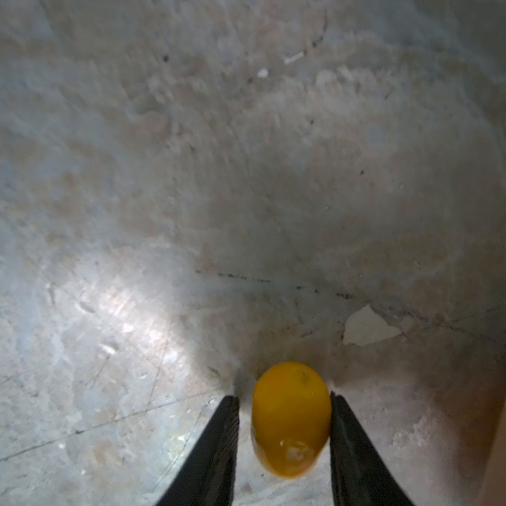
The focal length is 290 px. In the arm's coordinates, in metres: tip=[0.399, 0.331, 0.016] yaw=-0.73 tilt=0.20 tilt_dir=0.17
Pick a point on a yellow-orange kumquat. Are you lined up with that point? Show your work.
Yellow-orange kumquat: at (290, 416)
Spot straight below the gripper: (278, 412)
Error right in the picture ≈ 0.003 m
Error up in the picture ≈ 0.010 m
Picture right, in the arm's axes = (cos(yaw), sin(yaw)) = (cos(-0.73), sin(-0.73)) = (0.745, -0.667)
Picture up, in the arm's axes = (-sin(yaw), cos(yaw)) = (0.667, 0.745)
Move = error right · picture right + error up · picture up = 0.003 · (0.745, -0.667) + 0.010 · (0.667, 0.745) = (0.009, 0.005) m
Target = tip + move = (0.399, 0.331) + (0.009, 0.005) = (0.408, 0.336) m
Distance to move = √(0.009² + 0.005²) = 0.010 m
Lined up (within 0.02 m)? 0.010 < 0.02, so yes
